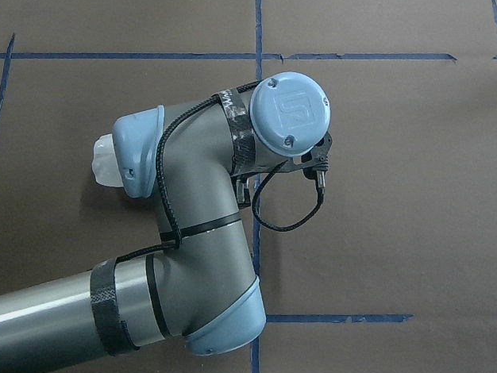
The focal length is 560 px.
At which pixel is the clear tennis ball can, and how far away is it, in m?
(104, 164), 0.766 m
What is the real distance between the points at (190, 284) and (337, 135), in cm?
43.6
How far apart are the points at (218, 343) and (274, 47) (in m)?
0.54
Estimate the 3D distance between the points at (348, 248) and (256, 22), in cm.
39.3
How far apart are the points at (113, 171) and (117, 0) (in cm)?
32.1
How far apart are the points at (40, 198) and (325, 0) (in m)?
0.55
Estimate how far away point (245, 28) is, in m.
0.92
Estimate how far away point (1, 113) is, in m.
0.86
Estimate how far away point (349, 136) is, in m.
0.85
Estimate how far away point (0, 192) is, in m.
0.82
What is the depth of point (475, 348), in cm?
74.6
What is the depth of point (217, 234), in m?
0.48
